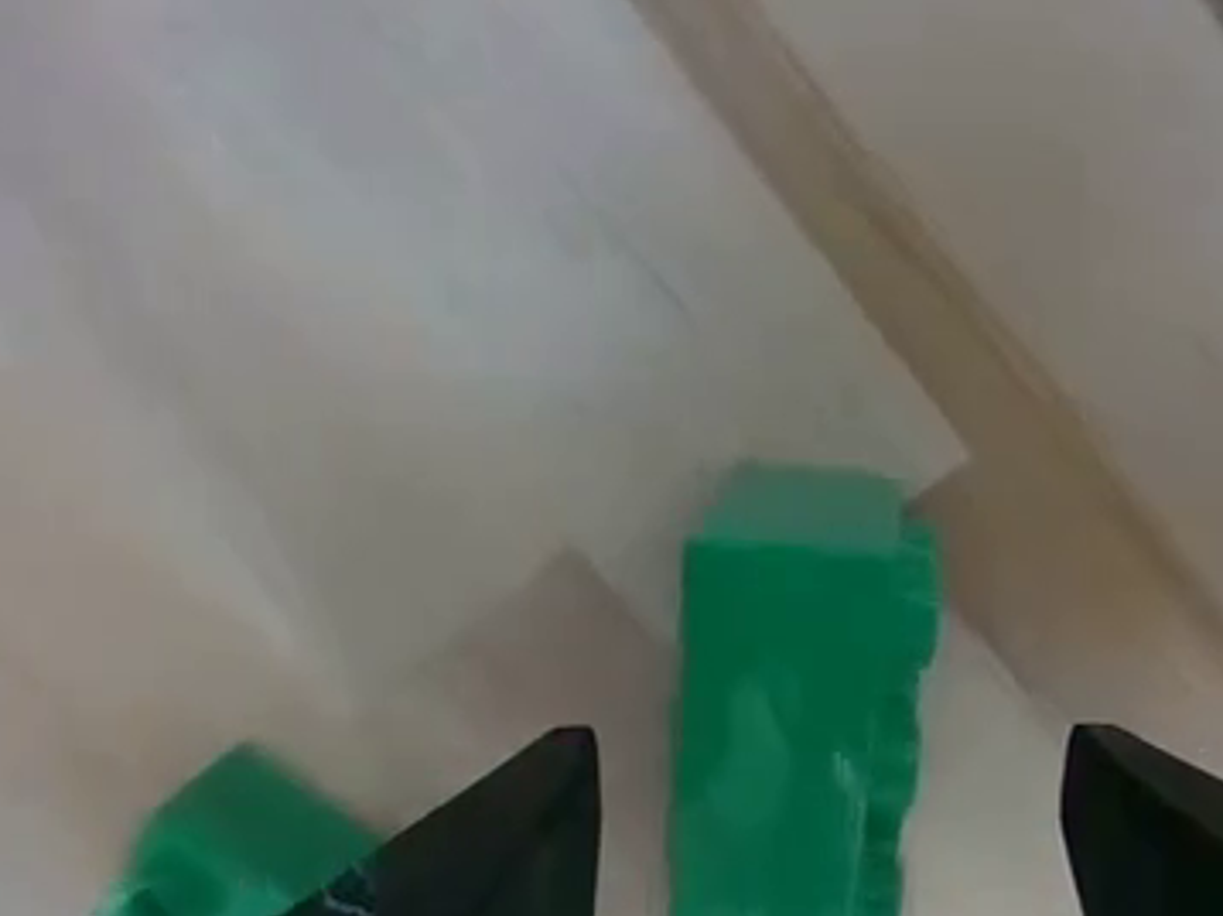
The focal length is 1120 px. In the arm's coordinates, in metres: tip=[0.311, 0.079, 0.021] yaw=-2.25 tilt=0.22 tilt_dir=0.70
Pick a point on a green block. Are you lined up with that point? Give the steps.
Green block: pixel (794, 808)
Spot straight below the gripper: (861, 781)
Offset right in the image ~ -0.006 m
Offset up in the image ~ -0.002 m
Image right, in the arm's axes = (cos(yaw), sin(yaw)) = (cos(-2.25), sin(-2.25)) = (-0.628, -0.778)
Image up, in the arm's axes = (-sin(yaw), cos(yaw)) = (0.778, -0.628)
Move = offset right * image right + offset up * image up = -0.006 * (-0.628, -0.778) + (-0.002) * (0.778, -0.628) = (0.002, 0.006) m
Target = tip + move = (0.311, 0.079) + (0.002, 0.006) = (0.313, 0.085) m
Distance to move = sqrt(0.002**2 + 0.006**2) = 0.006 m
Lined up (within 0.02 m)? 0.006 < 0.02, so yes
